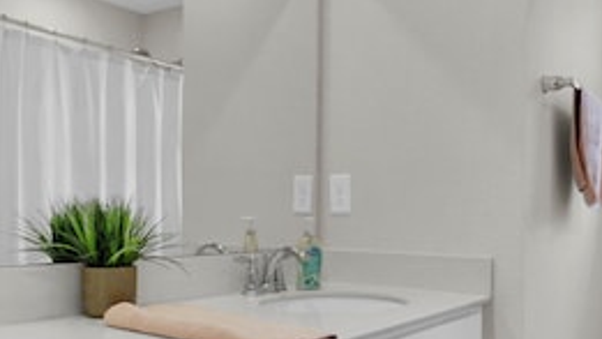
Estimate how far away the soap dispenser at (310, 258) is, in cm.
187.6
